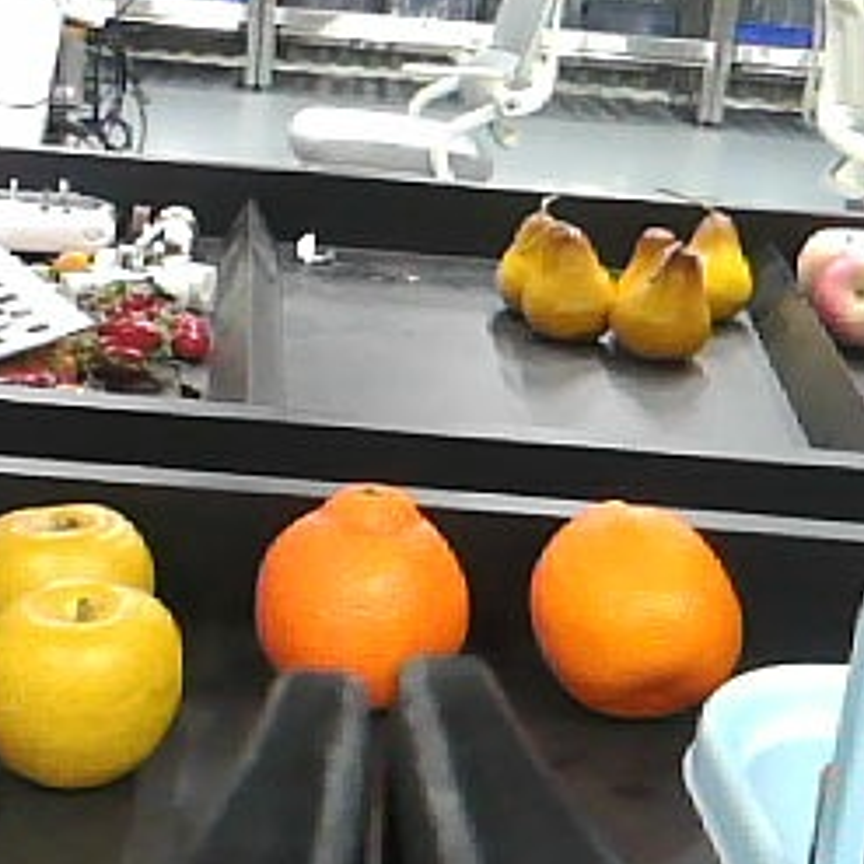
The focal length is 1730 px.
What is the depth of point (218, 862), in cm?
8.8
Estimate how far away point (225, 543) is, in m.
0.820
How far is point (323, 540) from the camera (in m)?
0.742
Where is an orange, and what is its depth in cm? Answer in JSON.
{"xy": [634, 599], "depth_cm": 73.6}
